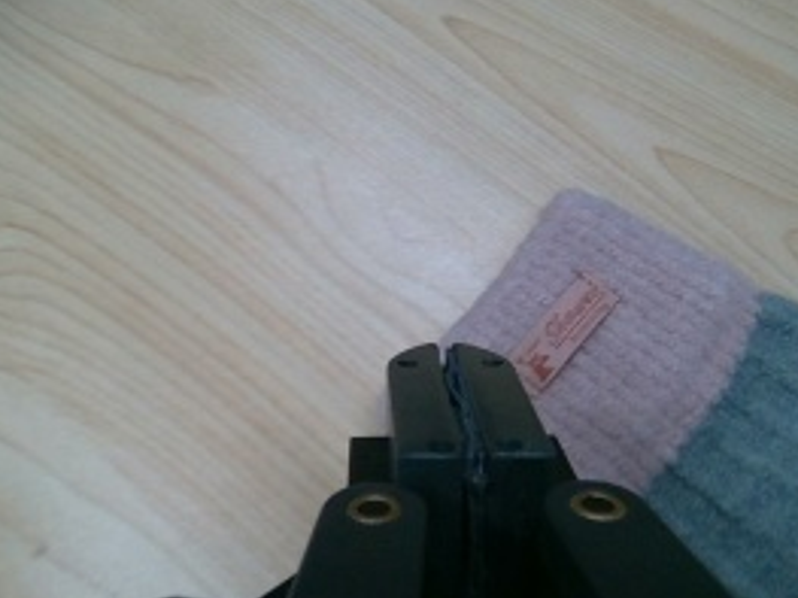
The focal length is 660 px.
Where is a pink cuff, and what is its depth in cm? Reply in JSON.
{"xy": [638, 365], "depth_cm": 16.1}
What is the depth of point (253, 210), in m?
0.186
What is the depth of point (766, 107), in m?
0.186
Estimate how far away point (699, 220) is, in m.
0.175
